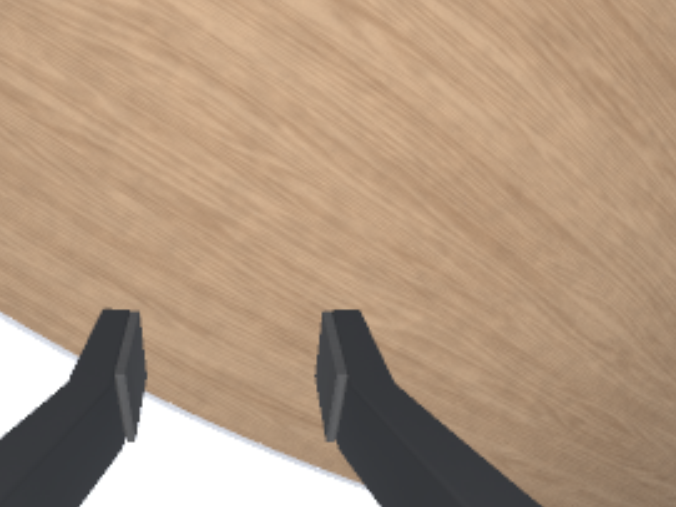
what depth is the spot at <178, 71> at
Report lengths in m. A rough figure will do. Tell me briefly.

Roughly 0.9 m from the viewpoint.

the depth at the spot at <375, 328>? Report lengths in m. A rough figure will do. Tell me briefly.

Its depth is about 1.3 m.

Which of the spot at <235, 305> or the spot at <560, 368> is the shorter distance from the camera? Tell me briefly.

Going with the spot at <235, 305>.

